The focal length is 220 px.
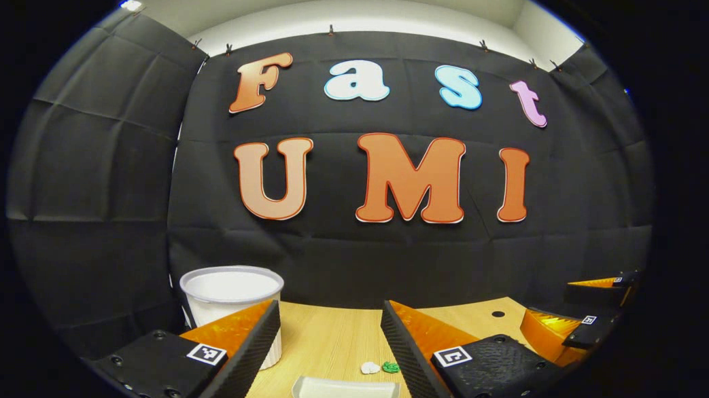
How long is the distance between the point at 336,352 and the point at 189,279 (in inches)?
16.21

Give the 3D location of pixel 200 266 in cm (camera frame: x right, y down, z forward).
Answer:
(-59.2, 30.0, 65.0)

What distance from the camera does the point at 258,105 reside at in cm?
65.3

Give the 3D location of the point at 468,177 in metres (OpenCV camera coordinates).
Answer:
(0.358, -0.076, 0.609)

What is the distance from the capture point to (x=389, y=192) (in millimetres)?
616

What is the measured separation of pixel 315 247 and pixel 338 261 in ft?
0.279

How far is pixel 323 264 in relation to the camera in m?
0.640

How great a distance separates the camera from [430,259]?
626 mm

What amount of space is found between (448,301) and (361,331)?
33.0 centimetres

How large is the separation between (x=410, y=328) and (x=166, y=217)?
94.3 centimetres

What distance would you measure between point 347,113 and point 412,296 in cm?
70.0

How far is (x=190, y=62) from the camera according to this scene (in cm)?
58.3

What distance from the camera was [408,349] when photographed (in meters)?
0.080

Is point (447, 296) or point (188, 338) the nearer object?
point (188, 338)

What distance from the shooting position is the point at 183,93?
617mm

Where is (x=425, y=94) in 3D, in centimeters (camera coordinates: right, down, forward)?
(24.6, -39.3, 61.8)

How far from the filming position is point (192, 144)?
64.2 centimetres

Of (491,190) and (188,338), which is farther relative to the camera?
(491,190)

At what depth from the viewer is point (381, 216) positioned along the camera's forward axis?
0.620 meters

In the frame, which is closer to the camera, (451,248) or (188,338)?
(188,338)

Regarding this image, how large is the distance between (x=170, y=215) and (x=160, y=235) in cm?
10.8
